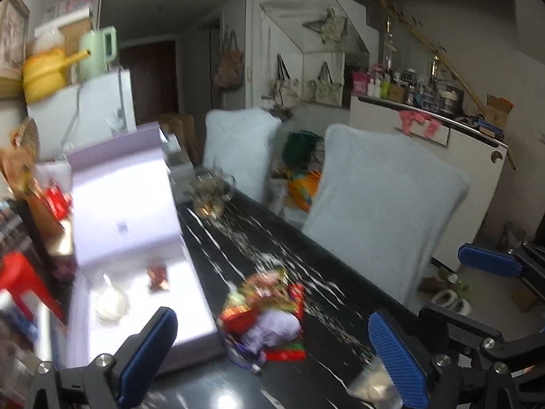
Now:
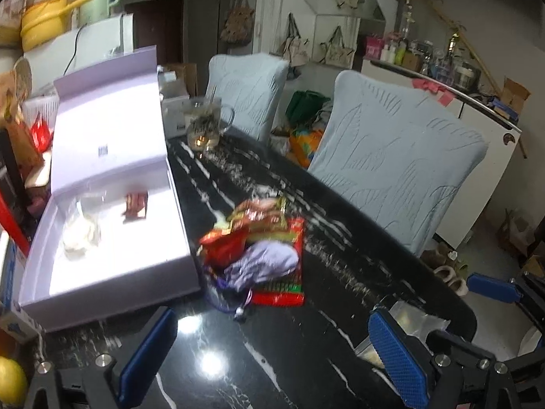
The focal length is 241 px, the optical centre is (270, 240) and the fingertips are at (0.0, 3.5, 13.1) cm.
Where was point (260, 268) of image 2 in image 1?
[271, 336]
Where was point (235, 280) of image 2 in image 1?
[251, 345]
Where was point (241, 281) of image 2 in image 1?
[256, 346]
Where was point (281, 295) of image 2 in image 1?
[288, 352]
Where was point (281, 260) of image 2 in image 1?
[286, 329]
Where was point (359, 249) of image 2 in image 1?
[351, 307]
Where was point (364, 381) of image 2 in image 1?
out of view
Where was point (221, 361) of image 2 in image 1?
[245, 405]
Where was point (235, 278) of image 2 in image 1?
[251, 343]
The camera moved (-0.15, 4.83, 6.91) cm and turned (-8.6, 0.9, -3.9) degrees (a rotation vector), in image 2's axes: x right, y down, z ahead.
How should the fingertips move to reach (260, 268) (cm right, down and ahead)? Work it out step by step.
In image 1: (271, 336)
Lens distortion: too large to triangulate
Estimated depth ≈ 23.4 cm
Right of the camera = (x − centre x) × depth ÷ focal length = (260 − 270) × 23.4 ÷ 241 = -1.0 cm
Down from the camera = (y − centre y) × depth ÷ focal length = (268 − 240) × 23.4 ÷ 241 = 2.7 cm
Offset = (right, down, depth) − fingertips = (-1.0, 2.7, 23.4) − (0.0, 3.5, 13.1) = (-1.0, -0.8, 10.3) cm
Would the fingertips close on that exact spot? no
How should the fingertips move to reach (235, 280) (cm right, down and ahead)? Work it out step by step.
In image 1: (251, 345)
Lens distortion: too large to triangulate
Estimated depth ≈ 22.9 cm
Right of the camera = (x − centre x) × depth ÷ focal length = (235 − 270) × 22.9 ÷ 241 = -3.3 cm
Down from the camera = (y − centre y) × depth ÷ focal length = (280 − 240) × 22.9 ÷ 241 = 3.8 cm
Offset = (right, down, depth) − fingertips = (-3.3, 3.8, 22.9) − (0.0, 3.5, 13.1) = (-3.3, 0.3, 9.8) cm
Would the fingertips close on that exact spot? no
